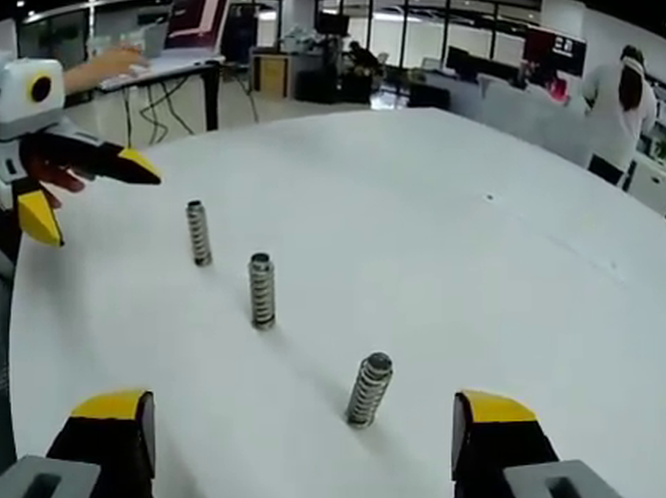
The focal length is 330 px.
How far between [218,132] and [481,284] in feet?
1.936

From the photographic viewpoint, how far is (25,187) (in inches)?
5.98

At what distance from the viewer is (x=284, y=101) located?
4.484 metres

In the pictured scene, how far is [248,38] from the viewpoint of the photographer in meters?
4.632

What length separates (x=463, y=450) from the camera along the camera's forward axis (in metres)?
0.064

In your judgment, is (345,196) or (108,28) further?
(108,28)

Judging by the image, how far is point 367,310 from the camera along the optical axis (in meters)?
0.252

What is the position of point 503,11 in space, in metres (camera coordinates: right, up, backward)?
(2.731, 3.558, -3.583)

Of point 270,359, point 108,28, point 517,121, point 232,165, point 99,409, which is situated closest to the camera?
point 99,409

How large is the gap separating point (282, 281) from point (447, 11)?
5.757 metres

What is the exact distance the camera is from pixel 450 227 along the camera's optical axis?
37.8cm

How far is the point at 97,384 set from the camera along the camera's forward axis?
162 mm

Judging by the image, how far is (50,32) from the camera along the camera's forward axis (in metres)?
2.936

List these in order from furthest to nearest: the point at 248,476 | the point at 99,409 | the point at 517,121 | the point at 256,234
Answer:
1. the point at 517,121
2. the point at 256,234
3. the point at 248,476
4. the point at 99,409

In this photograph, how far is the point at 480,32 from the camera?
3.934 metres

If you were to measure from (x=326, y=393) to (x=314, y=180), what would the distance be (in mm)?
319

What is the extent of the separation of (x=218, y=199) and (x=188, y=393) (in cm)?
26.3

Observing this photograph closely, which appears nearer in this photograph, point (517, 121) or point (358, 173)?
point (358, 173)

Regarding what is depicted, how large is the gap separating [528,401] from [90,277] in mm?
374

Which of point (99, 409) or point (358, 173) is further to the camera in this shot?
point (358, 173)

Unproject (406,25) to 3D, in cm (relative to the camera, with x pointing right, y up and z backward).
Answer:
(134.8, 371.5, -457.4)

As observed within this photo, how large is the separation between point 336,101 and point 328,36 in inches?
42.48

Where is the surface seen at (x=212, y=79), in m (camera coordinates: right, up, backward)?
(-0.320, 0.474, -0.788)
